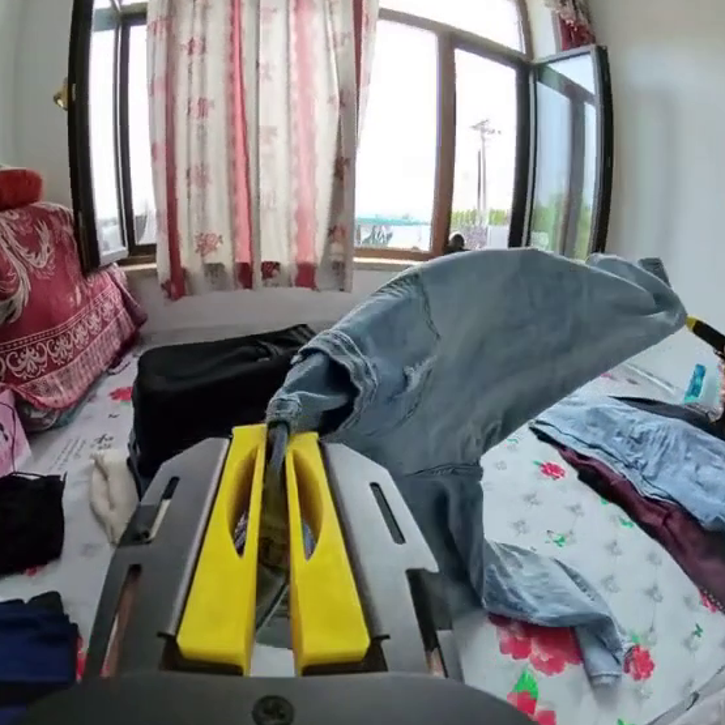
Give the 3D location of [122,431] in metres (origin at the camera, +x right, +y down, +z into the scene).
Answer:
(-0.721, 0.191, 0.930)

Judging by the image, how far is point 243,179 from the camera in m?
1.635

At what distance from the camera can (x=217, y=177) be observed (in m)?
1.601

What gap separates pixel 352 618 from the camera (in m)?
0.060

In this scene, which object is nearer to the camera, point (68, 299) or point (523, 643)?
point (523, 643)

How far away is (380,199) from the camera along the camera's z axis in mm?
2148

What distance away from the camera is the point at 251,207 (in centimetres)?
166.3

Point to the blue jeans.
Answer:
(486,346)

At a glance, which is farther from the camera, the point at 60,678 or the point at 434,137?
the point at 434,137

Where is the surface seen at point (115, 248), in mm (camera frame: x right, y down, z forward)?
(-1233, -647, 1587)

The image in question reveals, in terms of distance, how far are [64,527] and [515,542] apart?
991 mm

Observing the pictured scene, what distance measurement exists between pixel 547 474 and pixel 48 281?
66.49 inches

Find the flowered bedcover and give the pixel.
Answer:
(662, 606)

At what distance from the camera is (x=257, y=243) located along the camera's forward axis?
171.2cm

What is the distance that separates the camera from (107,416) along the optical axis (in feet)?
3.315

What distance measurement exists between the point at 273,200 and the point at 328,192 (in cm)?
27.7

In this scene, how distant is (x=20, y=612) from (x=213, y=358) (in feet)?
1.825

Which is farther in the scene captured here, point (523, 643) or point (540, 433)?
point (540, 433)

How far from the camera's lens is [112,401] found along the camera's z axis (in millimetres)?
1100

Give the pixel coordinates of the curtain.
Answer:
[259,90]
